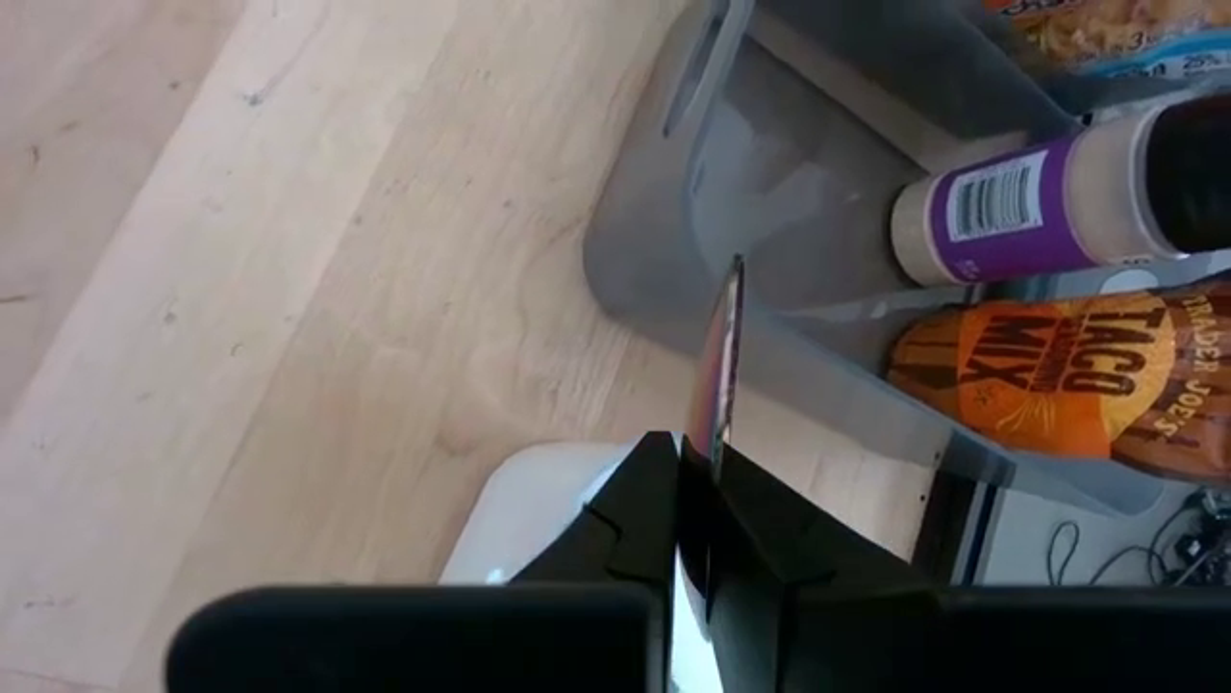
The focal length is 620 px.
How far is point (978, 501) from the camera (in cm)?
25.2
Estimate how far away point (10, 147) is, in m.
0.14
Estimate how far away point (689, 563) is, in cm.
9.3
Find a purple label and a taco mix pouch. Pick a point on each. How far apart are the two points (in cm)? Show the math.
Purple label: at (1003, 231), depth ≈ 21.4 cm
Taco mix pouch: at (1083, 376), depth ≈ 18.8 cm
Gap in the image plane ≈ 5.0 cm
Depth gap = 21.4 - 18.8 = 2.6 cm
Straight-line distance = sqrt(gap in the image plane^2 + depth gap^2) = sqrt(5.0^2 + 2.6^2) = 5.6 cm
